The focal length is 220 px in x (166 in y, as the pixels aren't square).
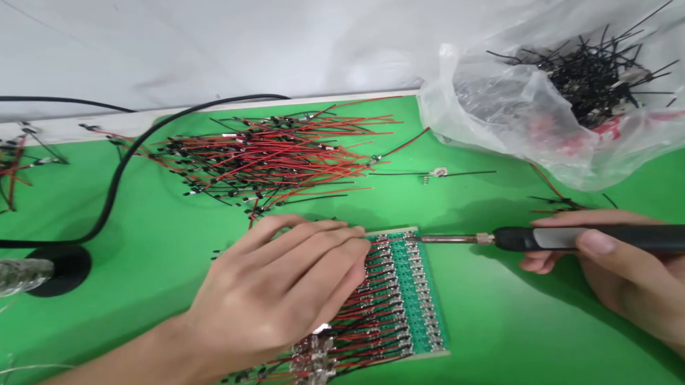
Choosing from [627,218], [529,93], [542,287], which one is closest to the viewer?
[627,218]

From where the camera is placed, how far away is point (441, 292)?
174 mm

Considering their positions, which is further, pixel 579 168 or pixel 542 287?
pixel 542 287

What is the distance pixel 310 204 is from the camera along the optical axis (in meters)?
0.204

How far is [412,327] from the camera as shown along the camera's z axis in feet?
0.535

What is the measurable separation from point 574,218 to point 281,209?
22.3cm

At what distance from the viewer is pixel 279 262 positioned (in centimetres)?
12.0

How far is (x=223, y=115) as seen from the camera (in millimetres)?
233

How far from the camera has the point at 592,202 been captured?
17.2 cm

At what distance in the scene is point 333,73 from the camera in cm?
22.5

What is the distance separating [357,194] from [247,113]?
154mm

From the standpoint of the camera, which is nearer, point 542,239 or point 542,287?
point 542,239

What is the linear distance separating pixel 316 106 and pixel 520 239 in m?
0.228

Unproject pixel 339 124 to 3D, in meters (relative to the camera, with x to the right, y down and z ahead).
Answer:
(-0.002, -0.088, 0.214)

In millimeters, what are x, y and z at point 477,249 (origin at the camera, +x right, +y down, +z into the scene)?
(120, 67, 177)

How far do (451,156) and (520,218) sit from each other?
0.098 metres

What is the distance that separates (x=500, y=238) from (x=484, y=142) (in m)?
0.088

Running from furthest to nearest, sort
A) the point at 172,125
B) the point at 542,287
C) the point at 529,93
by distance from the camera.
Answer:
the point at 172,125 → the point at 542,287 → the point at 529,93

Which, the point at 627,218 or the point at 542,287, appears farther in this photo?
the point at 542,287

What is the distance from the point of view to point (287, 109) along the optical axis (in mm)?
223

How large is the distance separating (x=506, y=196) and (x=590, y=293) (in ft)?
0.416

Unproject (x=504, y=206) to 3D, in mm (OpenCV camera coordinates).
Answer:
(151, 17, 183)

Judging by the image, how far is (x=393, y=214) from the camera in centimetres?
19.4
